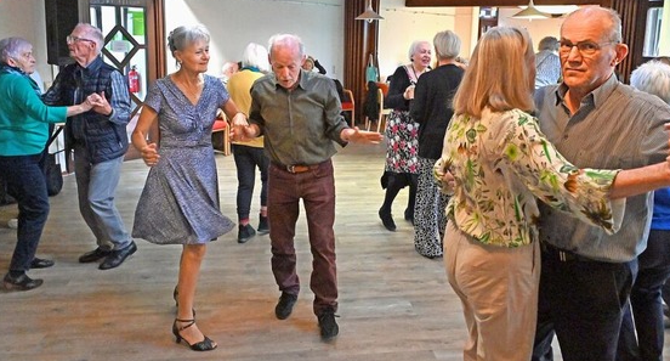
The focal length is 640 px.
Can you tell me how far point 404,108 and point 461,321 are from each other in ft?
6.14

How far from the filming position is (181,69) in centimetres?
298

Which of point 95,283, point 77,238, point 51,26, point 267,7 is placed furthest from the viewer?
point 267,7

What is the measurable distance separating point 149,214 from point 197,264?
325mm

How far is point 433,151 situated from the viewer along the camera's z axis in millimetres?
4294

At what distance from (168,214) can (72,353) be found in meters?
0.80

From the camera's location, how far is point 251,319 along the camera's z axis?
3.44 m

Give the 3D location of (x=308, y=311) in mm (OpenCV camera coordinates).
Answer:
(-142, 716, 3529)

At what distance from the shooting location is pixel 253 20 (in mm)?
9858

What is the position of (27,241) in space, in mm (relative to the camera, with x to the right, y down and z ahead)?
(-1797, 354, 3829)

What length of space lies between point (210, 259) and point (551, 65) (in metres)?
2.92

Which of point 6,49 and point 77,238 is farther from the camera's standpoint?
point 77,238

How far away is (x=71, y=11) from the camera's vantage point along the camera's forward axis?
652 centimetres

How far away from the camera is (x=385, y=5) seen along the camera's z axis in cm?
1198

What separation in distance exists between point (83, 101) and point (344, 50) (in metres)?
7.60

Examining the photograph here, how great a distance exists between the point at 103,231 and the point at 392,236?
6.80 feet

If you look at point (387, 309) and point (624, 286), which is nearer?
point (624, 286)

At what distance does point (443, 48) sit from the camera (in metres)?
4.22

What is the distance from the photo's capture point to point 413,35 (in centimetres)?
1286

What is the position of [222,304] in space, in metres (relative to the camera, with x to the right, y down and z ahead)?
(-0.63, 0.69, 3.64)

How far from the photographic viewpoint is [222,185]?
6.54 m

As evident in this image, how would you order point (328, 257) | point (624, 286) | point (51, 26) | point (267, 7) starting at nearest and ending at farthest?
point (624, 286) < point (328, 257) < point (51, 26) < point (267, 7)

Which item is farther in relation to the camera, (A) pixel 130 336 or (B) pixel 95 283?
(B) pixel 95 283
